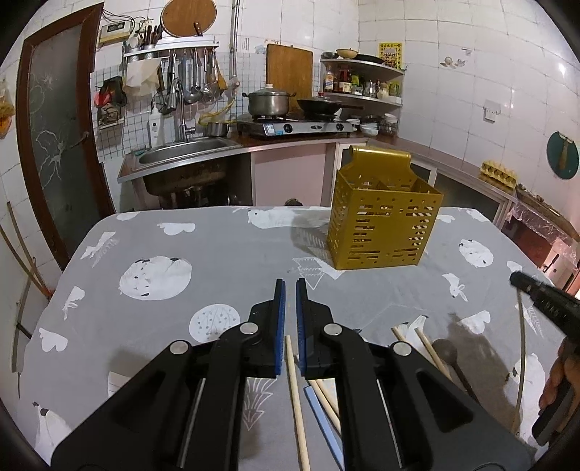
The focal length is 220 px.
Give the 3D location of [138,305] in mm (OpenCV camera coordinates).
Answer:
(-200, 98, 234)

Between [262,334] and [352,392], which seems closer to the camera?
[352,392]

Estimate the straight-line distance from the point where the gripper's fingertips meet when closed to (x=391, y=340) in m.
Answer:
0.17

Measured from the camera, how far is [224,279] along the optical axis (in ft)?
0.96

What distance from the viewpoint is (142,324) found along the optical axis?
0.698 feet

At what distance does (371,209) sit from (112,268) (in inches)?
15.85

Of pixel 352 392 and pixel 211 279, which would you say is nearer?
pixel 352 392

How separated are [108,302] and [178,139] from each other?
1280 mm

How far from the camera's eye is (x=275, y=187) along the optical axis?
4.107ft

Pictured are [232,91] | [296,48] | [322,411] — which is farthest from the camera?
[296,48]

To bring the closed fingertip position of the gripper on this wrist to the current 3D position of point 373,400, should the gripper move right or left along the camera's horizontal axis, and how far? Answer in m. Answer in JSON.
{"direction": "right", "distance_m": 0.022}

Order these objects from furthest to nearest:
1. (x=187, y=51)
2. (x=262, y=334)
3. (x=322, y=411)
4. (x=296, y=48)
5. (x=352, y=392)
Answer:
(x=296, y=48), (x=187, y=51), (x=322, y=411), (x=262, y=334), (x=352, y=392)

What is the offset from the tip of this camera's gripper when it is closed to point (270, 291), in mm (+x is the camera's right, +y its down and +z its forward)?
(-24, 43, 150)

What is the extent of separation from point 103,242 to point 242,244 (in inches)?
11.35

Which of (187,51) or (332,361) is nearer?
(332,361)

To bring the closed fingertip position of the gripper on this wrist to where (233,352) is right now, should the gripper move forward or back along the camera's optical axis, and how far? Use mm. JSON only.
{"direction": "back", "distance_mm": 66}

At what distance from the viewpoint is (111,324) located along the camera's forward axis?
0.20m

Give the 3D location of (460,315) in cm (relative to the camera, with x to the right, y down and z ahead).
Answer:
(24.7, 12.2, 23.6)

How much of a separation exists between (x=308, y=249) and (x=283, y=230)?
2.47 inches

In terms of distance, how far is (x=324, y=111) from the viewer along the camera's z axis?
1.36 meters

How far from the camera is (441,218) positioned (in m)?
0.46

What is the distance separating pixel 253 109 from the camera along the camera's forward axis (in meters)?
1.16

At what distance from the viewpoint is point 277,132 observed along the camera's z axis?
1.09 m

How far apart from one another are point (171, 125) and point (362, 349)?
1508 mm

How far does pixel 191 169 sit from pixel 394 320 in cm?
98.7

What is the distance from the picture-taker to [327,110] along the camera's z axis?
1349 millimetres

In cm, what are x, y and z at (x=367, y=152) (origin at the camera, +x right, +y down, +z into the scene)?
(11.5, -11.7, 30.5)
